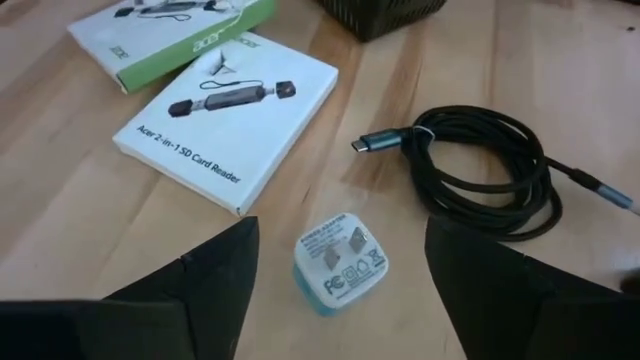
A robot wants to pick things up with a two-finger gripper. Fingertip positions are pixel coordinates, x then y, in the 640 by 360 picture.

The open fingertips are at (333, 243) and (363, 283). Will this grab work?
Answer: No

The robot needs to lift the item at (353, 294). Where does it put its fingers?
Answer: [[281, 312], [376, 235]]

